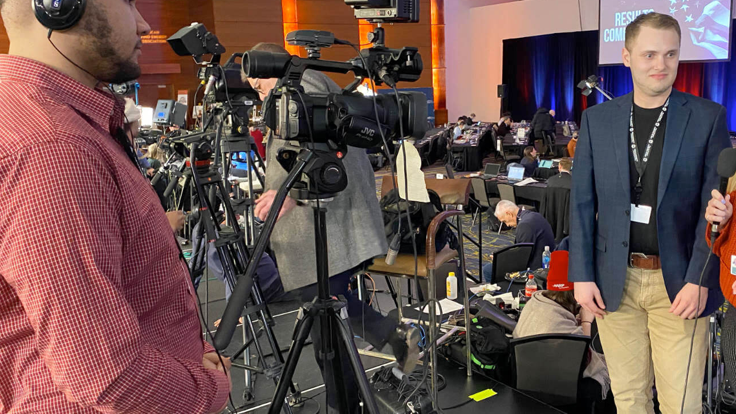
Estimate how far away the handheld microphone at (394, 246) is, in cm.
187.2
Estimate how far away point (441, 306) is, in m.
3.410
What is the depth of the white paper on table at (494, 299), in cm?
356.4
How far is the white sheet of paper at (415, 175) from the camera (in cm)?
163.9
